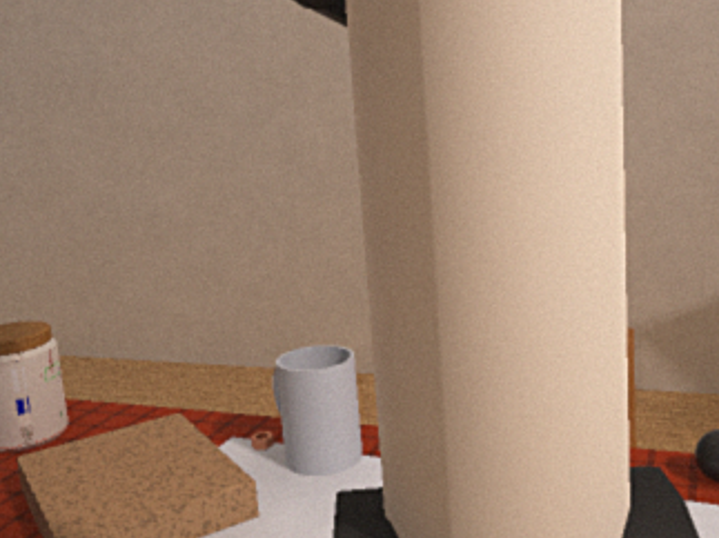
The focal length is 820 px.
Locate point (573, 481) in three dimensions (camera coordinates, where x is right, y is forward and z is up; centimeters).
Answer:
(6.2, 23.7, -6.1)

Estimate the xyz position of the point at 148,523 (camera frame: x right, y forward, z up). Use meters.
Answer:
(-0.157, 0.636, -0.190)

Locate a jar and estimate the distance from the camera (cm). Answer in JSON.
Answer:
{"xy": [16, 385], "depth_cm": 84.2}

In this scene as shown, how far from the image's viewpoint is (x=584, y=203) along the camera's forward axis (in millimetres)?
223

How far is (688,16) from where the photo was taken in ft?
8.676

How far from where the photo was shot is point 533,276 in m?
0.222

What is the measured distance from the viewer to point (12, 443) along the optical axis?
0.852 m

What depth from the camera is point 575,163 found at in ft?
0.718

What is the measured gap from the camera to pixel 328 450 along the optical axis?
2.427 feet

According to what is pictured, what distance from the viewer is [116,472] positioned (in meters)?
0.714

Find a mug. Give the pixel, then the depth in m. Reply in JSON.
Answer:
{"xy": [319, 410], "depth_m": 0.731}

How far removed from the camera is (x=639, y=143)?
110.15 inches
